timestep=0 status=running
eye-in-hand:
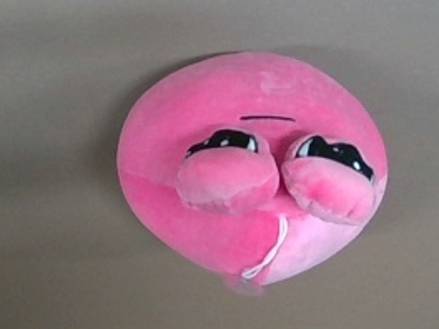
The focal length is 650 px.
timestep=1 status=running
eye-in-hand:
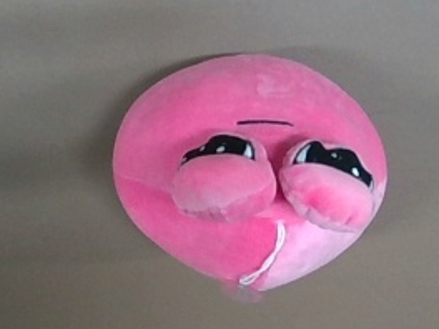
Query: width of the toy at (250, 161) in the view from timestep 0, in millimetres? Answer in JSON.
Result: {"answer_mm": 158}
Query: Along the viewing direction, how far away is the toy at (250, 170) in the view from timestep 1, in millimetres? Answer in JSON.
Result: {"answer_mm": 327}
